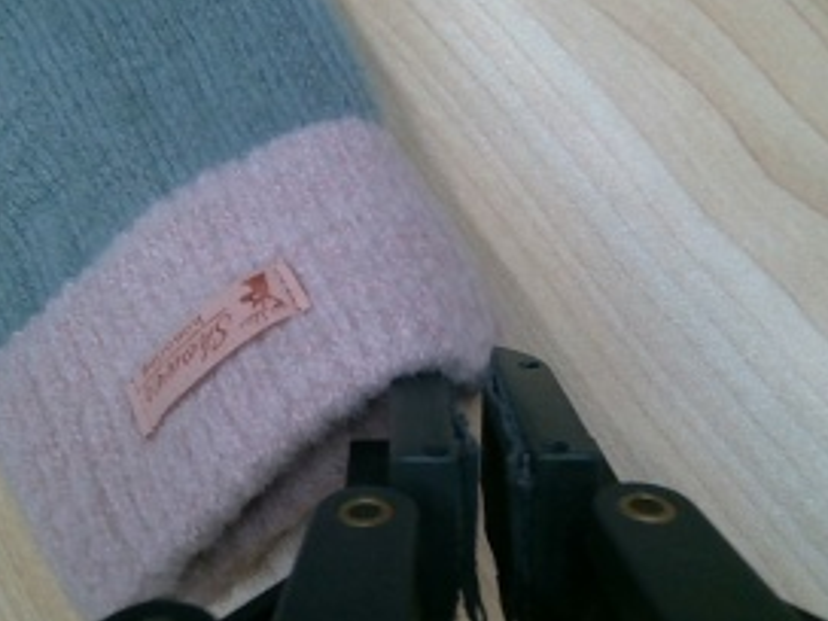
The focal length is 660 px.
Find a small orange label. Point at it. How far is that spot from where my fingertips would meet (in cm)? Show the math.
Where the fingertips would meet: pixel (458, 406), depth ≈ 11.2 cm
Small orange label: pixel (266, 299), depth ≈ 9.7 cm
Ahead = object depth − fingertip depth = 9.7 − 11.2 = -1.5 cm
Right of the fingertips ≈ -2.9 cm
Down from the fingertips ≈ -1.7 cm
Total distance = √(ahead² + right² + down²) = √((-1.5)² + (-2.9)² + (-1.7)²) = 3.7 cm
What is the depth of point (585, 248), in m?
0.135
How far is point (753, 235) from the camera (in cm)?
13.4
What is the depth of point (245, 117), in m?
0.132
